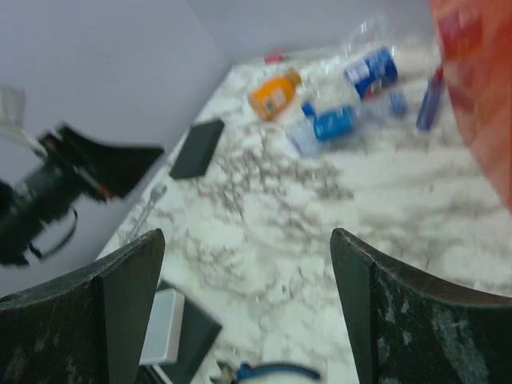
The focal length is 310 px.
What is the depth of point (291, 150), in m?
0.60
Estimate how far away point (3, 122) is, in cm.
31.0
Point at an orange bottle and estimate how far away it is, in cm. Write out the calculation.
Pixel: (274, 95)
Edges: (254, 110), (300, 78)
Size in pixels = sqrt((300 - 254)**2 + (110 - 78)**2) = 56 px
Physical size ~ 12.1 cm
Depth = focal length * physical size / size in pixels = 310 * 12.1 / 56 = 67.0 cm
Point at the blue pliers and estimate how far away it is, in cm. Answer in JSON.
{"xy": [254, 371], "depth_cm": 39.4}
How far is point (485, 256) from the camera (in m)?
0.34
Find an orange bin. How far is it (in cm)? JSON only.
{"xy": [484, 104], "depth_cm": 30.3}
